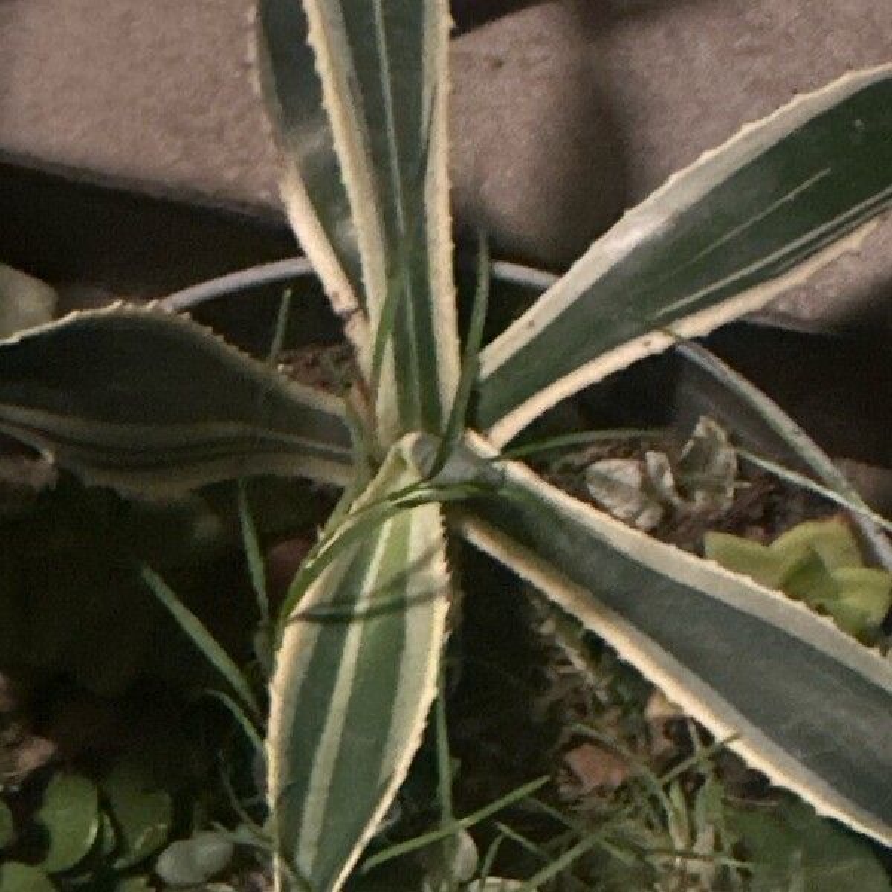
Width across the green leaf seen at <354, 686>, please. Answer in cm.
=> Close to 6 centimeters.
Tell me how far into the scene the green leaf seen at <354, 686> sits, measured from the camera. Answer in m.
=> The depth is 0.75 meters.
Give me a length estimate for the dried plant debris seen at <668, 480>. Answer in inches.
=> Around 3 inches, longest side.
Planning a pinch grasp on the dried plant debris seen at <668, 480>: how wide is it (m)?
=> Roughly 0.03 meters.
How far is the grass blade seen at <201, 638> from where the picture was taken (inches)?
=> Around 31 inches.
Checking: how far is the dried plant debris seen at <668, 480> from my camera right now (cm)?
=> 95 centimeters, roughly.
